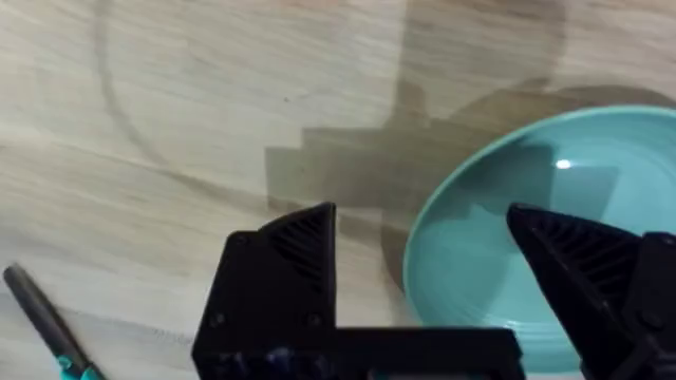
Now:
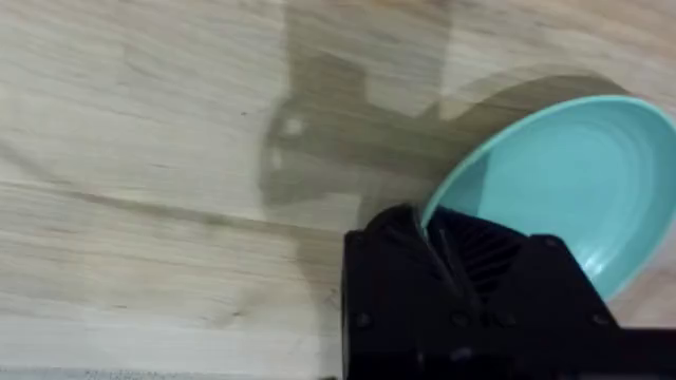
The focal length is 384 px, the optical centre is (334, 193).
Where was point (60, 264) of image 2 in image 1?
[137, 229]
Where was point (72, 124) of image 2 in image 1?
[147, 107]
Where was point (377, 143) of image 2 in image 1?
[416, 133]
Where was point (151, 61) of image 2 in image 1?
[209, 52]
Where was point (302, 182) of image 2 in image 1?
[341, 169]
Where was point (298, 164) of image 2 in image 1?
[337, 151]
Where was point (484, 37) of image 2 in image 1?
[532, 21]
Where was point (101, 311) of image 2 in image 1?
[168, 276]
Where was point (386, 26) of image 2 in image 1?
[422, 14]
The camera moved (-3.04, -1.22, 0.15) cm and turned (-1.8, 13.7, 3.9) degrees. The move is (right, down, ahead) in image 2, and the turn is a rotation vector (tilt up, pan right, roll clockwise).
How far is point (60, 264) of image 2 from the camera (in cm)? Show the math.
In image 1: (137, 229)
Lens distortion: small
With the camera's turn undone = (137, 229) rotated by (1.8, -13.7, -3.9) degrees = (6, 241)
Disparity in x = 6 - 60 = -54 px
Pixels from centre = 6 - 334 = -328 px
Depth = (focal length * move right - pixels from centre * move ahead) / disparity = (384 * (-3.04) - (-328) * 0.15) / (-54) = (-1167.36 - (-49.2)) / (-54) = -1118.16 / (-54) = 20.7 cm
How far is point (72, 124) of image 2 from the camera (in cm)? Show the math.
In image 1: (147, 107)
Lens distortion: small
With the camera's turn undone = (147, 107) rotated by (1.8, -13.7, -3.9) degrees = (6, 97)
Disparity in x = 6 - 72 = -66 px
Pixels from centre = 6 - 334 = -328 px
Depth = (focal length * move right - pixels from centre * move ahead) / disparity = (384 * (-3.04) - (-328) * 0.15) / (-66) = (-1167.36 - (-49.2)) / (-66) = -1118.16 / (-66) = 16.9 cm
